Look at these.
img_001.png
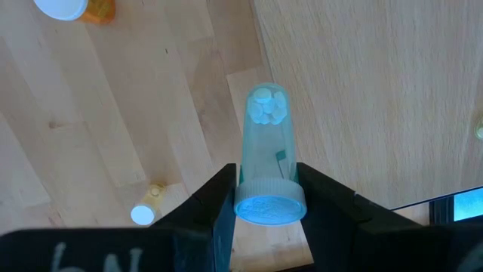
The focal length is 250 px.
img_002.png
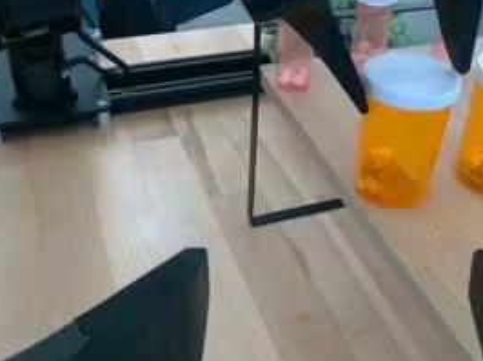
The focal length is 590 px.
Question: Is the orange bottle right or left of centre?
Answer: Right

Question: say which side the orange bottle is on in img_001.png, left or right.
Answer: Left

